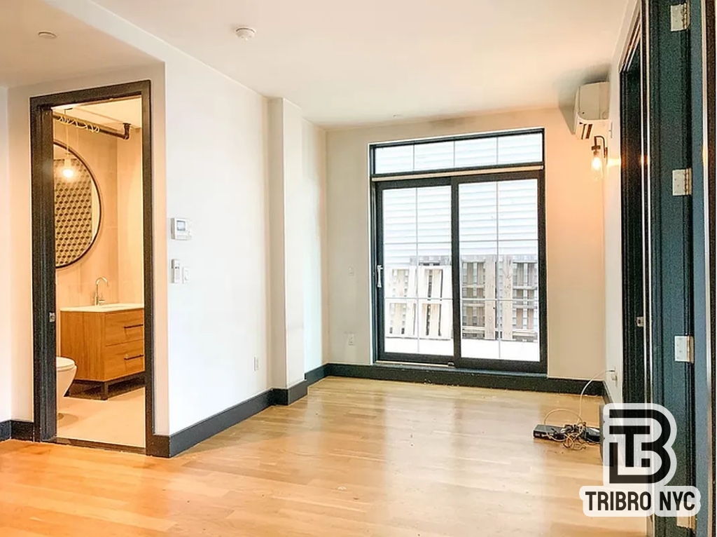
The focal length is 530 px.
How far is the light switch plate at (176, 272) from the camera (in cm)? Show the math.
Opposite edges: (176, 258), (176, 284)
Physical size ~ 16.8 cm
Size in pixels = 284 - 258 = 26 px
Distance = focal length * physical size / size in pixels = 530 * 16.8 / 26 = 342.5 cm
